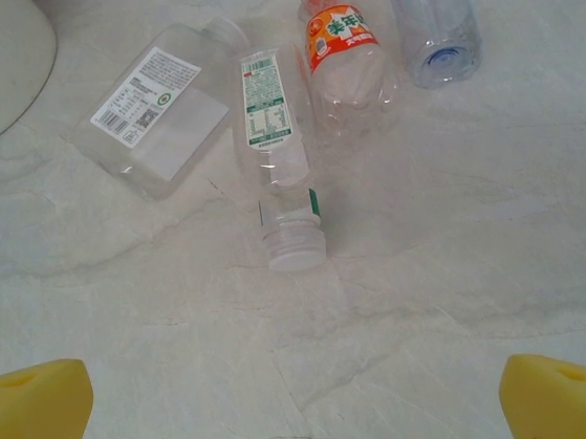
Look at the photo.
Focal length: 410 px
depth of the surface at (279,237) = 0.261 m
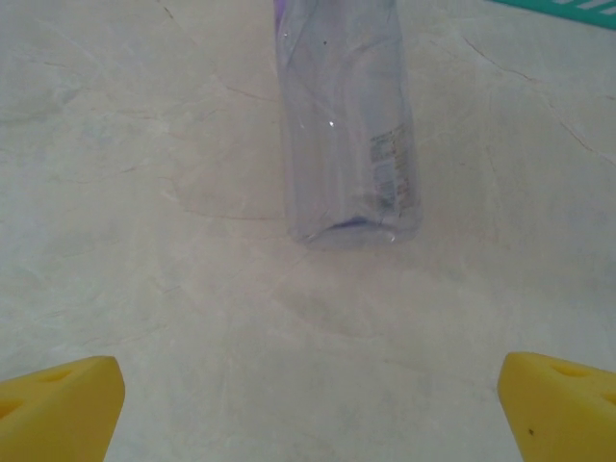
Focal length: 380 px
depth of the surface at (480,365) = 0.165 m
